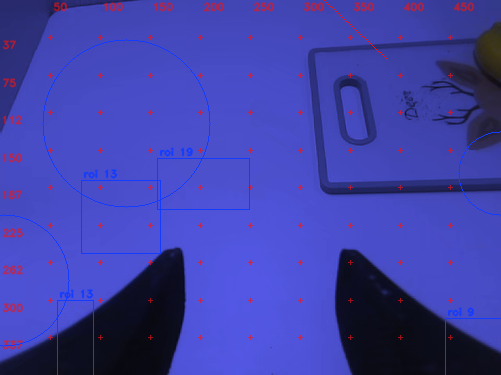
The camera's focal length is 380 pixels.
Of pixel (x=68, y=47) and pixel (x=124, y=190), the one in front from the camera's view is pixel (x=124, y=190).
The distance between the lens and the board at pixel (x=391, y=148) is 16.5 in.
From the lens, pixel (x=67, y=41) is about 23.2 in away.
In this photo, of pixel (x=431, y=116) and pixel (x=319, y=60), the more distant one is pixel (x=319, y=60).
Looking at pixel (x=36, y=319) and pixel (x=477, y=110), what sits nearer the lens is pixel (x=36, y=319).
